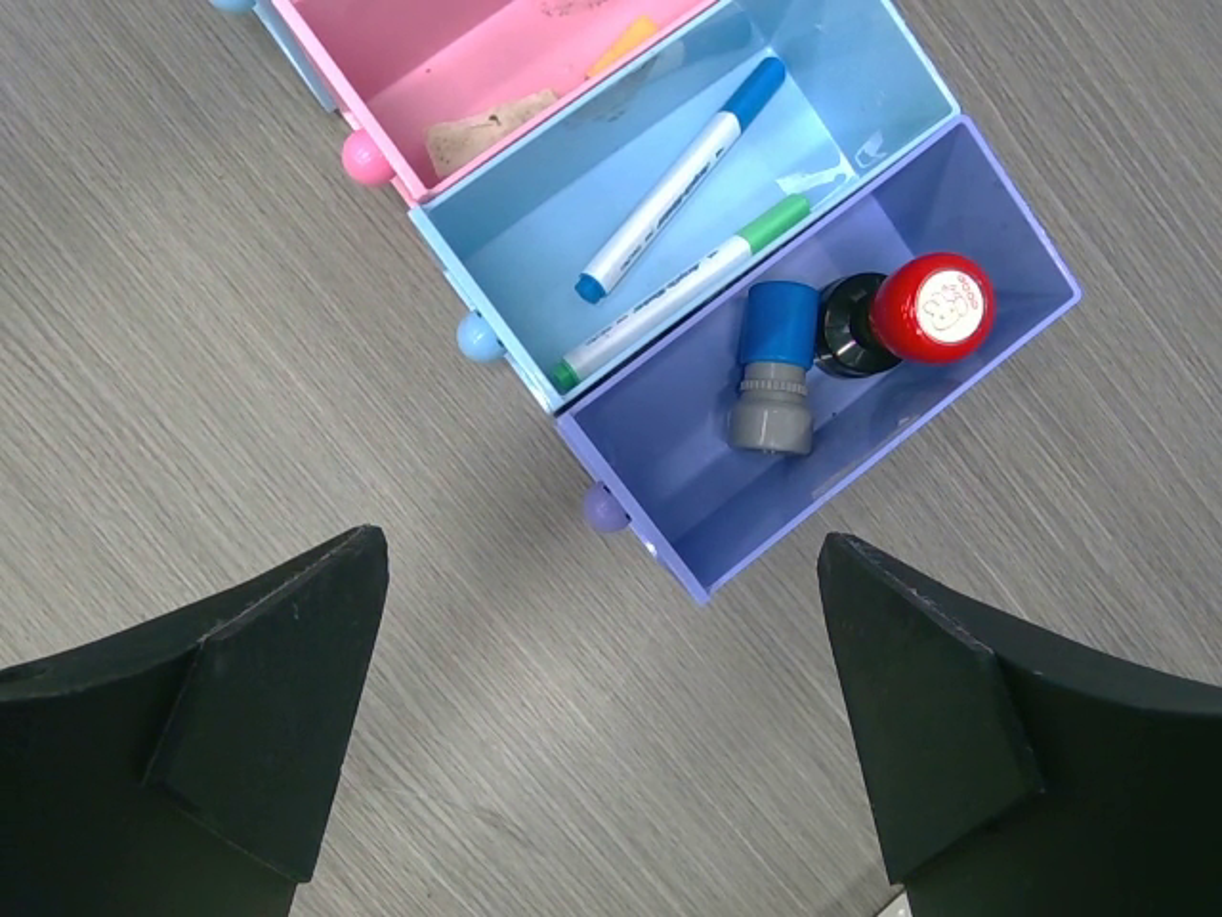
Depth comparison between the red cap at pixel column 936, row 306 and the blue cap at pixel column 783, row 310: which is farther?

The blue cap lies farther out.

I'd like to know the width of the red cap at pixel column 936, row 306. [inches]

Roughly 1.5 inches.

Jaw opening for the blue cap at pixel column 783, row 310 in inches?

Probably around 1.1 inches.

